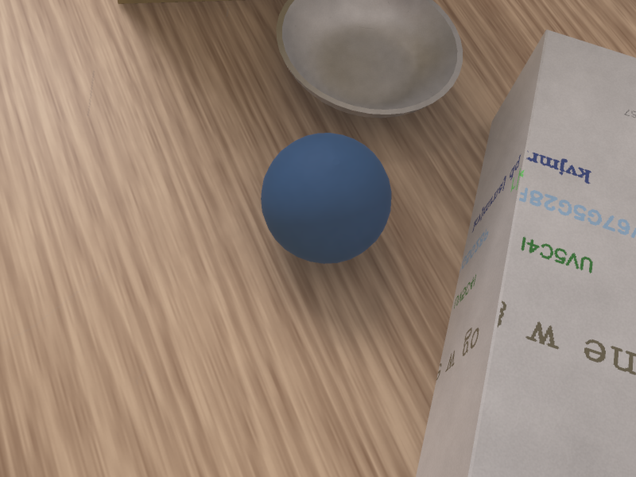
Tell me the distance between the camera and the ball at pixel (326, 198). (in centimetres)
~24.6 cm.
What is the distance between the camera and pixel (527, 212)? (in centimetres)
~23.6 cm.
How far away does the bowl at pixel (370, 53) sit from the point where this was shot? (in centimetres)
~35.1 cm.
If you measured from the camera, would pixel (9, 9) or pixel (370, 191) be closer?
Pixel (370, 191).
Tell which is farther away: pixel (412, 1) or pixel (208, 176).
Pixel (412, 1).
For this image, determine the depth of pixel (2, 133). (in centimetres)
~30.2 cm.
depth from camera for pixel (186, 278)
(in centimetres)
~28.0 cm.
